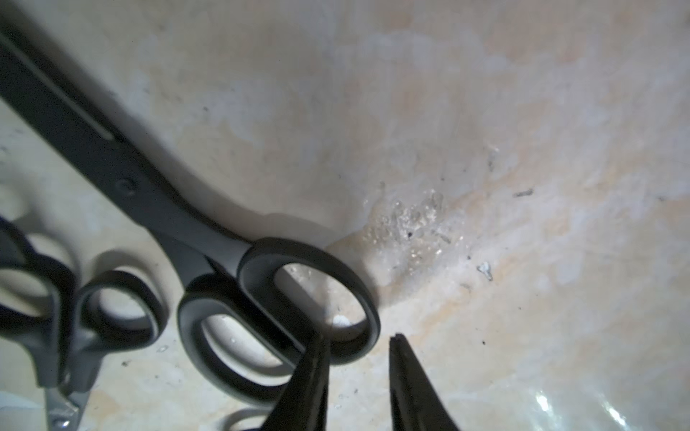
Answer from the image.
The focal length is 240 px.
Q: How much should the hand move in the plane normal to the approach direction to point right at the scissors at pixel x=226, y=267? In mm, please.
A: 45 millimetres left / 33 millimetres up.
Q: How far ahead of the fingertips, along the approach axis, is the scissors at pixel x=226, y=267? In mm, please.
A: 6 millimetres.
